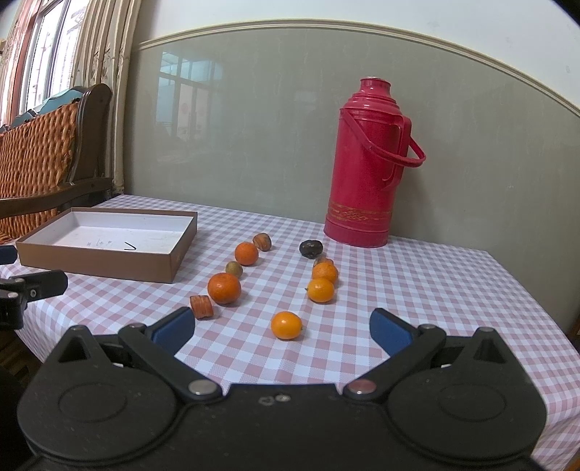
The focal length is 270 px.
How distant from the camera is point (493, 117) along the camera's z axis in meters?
0.496

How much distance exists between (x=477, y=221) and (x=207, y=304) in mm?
701

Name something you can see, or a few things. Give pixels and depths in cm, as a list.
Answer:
- checked worktop (417, 290): 40.1 cm
- empty box (109, 236): 46.8 cm

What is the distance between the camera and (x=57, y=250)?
0.310 metres

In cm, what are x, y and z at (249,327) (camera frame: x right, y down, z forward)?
(-3.9, 9.1, 29.3)

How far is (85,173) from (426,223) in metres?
1.034

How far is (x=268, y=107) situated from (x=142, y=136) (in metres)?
0.446

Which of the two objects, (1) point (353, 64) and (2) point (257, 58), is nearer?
(1) point (353, 64)

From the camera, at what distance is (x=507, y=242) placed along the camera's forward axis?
0.590 meters

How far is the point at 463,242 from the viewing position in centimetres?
63.0

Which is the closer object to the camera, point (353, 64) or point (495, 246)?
point (353, 64)

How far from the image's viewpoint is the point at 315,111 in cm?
62.2

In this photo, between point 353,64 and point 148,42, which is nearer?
point 353,64

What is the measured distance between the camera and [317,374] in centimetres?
23.6

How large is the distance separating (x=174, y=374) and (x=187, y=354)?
0.207 metres

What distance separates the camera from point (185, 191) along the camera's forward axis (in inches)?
30.96

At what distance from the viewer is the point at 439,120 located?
0.547 m

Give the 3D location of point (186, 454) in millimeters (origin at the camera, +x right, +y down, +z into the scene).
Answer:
(-18, 37, 35)
